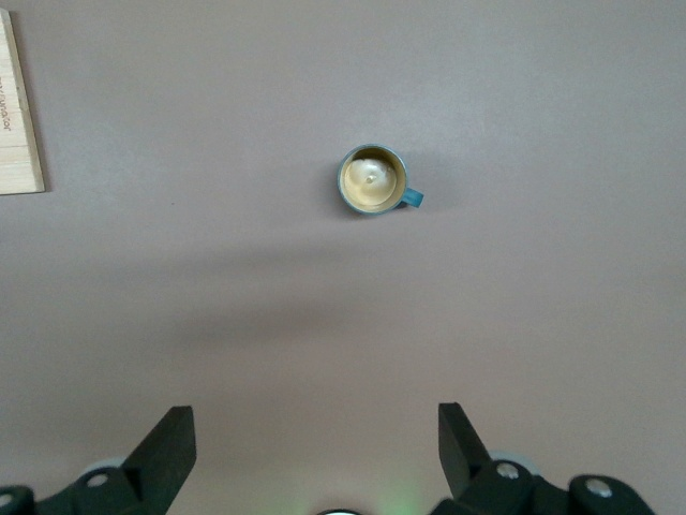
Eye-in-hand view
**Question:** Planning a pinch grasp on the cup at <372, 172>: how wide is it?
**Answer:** 9.0 centimetres.

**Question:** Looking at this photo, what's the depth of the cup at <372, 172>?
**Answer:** 57.3 centimetres.

